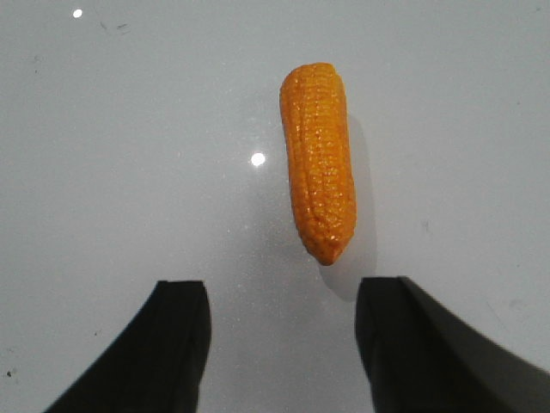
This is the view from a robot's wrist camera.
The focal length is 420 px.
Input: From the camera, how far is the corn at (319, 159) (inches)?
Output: 9.9
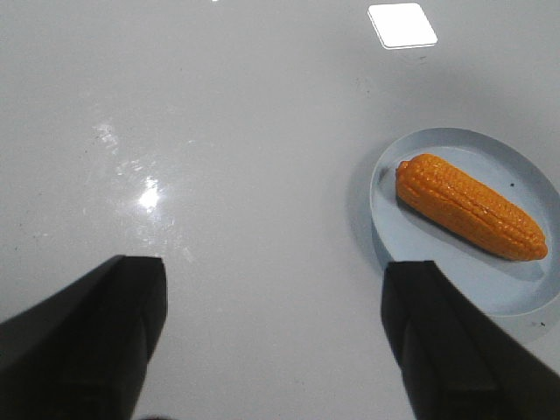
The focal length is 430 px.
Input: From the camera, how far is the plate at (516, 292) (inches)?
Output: 14.4
